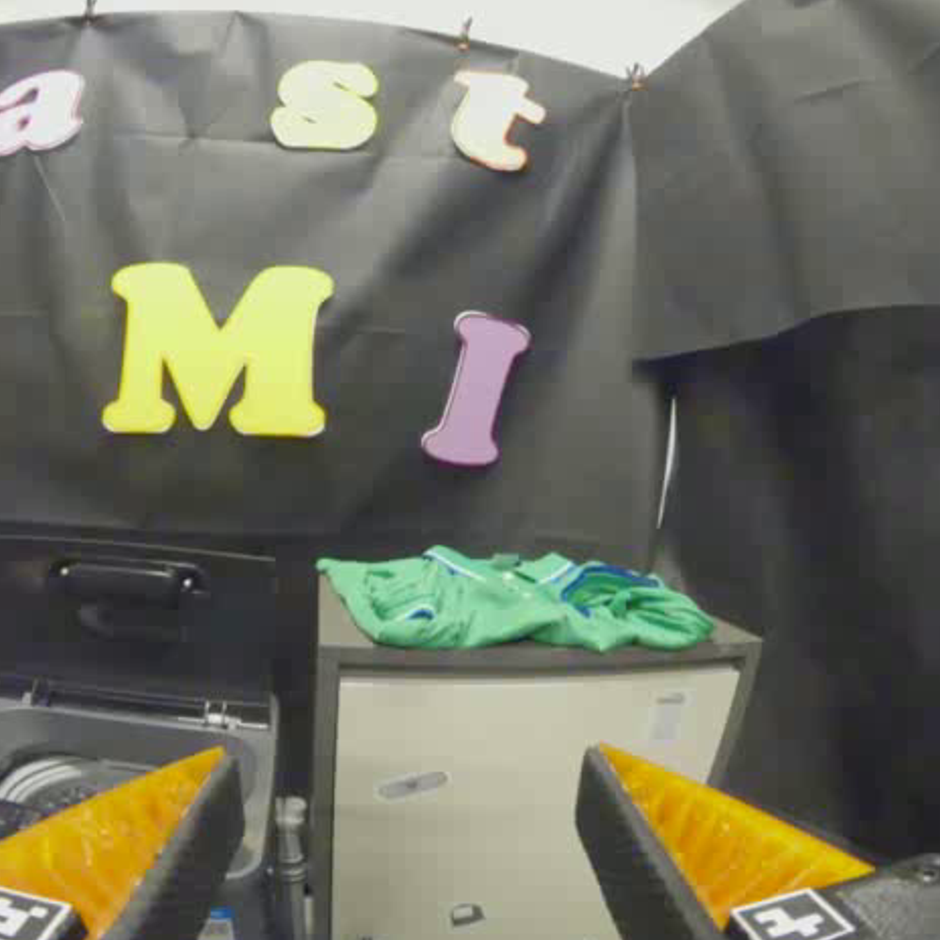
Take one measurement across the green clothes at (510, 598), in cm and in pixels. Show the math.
True size ≈ 32.8 cm
Edge pixels: (336, 595), (693, 603)
Size in the image = √((693 - 336)² + (603 - 595)²) = 357 px
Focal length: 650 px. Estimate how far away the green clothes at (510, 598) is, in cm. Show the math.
Depth = focal length · true size / size in the image = 650 · 32.8 / 357 = 59.7 cm
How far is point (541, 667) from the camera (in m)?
0.489
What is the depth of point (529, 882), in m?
0.516
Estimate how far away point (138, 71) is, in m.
0.836
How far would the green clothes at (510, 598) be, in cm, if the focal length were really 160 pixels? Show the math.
Depth = focal length · true size / size in the image = 160 · 32.8 / 357 = 14.7 cm
